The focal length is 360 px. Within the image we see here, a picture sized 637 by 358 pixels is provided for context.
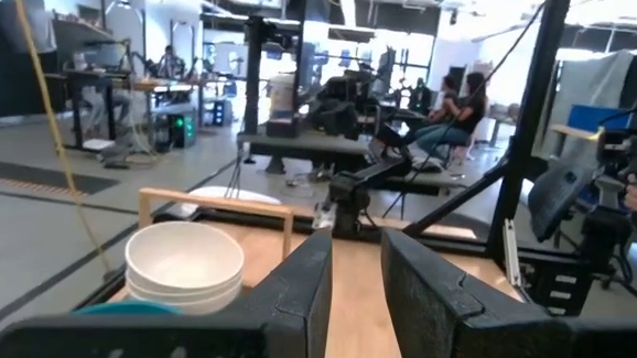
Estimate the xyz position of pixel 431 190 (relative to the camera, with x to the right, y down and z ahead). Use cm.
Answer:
(39.4, 3.9, 123.5)

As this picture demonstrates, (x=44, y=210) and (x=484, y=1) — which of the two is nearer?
(x=44, y=210)

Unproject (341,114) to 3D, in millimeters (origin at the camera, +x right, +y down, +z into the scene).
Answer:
(43, -121, 671)

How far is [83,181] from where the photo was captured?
333.8 centimetres

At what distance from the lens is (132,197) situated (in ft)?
10.244

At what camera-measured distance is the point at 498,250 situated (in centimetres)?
82.2

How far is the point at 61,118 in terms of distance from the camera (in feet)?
14.887

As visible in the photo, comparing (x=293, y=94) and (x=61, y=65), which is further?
(x=61, y=65)

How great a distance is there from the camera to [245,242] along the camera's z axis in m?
0.800

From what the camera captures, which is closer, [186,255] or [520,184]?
[186,255]

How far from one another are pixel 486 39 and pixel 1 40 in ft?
19.431

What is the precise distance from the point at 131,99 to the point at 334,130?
4.245 m

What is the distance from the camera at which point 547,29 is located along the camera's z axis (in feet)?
2.296

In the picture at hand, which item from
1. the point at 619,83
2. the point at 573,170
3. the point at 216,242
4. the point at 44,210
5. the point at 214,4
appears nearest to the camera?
the point at 216,242

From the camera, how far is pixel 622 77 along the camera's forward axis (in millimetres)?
3008

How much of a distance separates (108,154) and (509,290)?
4144mm

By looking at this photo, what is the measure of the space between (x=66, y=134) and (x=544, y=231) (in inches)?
193.45

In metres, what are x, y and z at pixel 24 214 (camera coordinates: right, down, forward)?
(-2.120, 0.255, 2.585)

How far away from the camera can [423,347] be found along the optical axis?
7.4cm

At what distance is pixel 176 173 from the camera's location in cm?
387.7

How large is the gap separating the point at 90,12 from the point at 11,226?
2902mm

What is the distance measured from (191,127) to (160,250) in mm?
4630

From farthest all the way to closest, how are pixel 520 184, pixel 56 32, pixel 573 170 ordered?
pixel 56 32, pixel 573 170, pixel 520 184
